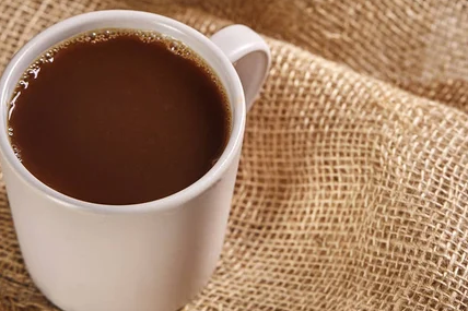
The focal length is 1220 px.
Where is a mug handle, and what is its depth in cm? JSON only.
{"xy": [245, 57], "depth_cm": 45.5}
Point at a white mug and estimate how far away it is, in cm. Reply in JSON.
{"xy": [130, 235], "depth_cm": 40.3}
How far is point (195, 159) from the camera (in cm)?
41.9
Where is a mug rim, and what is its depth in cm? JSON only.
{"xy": [115, 16], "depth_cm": 43.8}
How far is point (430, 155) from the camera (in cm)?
47.5
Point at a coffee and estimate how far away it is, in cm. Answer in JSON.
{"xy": [119, 117], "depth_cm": 42.6}
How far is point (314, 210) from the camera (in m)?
0.495
